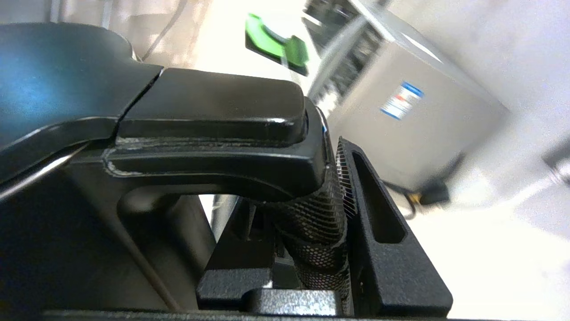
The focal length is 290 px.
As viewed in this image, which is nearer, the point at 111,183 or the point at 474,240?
the point at 111,183

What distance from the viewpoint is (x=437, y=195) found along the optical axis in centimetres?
68.8

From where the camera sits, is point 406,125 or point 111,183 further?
point 406,125

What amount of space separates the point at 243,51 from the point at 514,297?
34.01 inches

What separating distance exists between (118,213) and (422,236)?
69.1cm

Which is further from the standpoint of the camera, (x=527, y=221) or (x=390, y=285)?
(x=527, y=221)

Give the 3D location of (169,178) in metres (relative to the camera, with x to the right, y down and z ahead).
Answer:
(-0.028, 0.004, 0.068)

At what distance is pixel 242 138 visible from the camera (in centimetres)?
6.8

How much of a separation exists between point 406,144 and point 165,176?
60.2cm

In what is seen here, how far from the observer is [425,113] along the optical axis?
54.6cm

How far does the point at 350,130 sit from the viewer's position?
21.91 inches

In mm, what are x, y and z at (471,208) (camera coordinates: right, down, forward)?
(406, 102, 629)

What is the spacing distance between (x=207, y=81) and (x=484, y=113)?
0.639m

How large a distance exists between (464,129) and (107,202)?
0.663m

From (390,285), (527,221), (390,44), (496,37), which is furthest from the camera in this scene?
(496,37)

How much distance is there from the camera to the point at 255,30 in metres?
0.977

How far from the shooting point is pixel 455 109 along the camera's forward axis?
21.54 inches

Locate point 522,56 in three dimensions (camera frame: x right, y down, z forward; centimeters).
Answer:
(51.6, -23.3, 62.4)

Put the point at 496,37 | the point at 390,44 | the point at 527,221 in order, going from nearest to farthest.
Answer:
the point at 390,44
the point at 527,221
the point at 496,37

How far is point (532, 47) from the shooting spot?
24.06 inches

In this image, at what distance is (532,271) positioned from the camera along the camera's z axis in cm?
50.7

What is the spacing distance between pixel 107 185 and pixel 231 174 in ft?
0.097

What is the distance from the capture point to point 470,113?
559 millimetres
